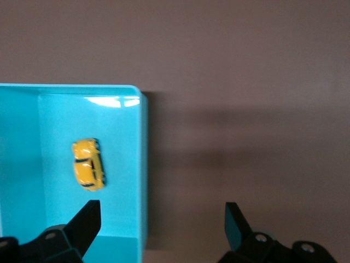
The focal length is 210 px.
Query: Left of the end effector or right of it, where's the car at (88, 164)?
Result: The car at (88, 164)? left.
Query: how far in front of the tool tip is the car at (88, 164), along the approach
[meters]
Result: 0.233 m in the pointing direction.
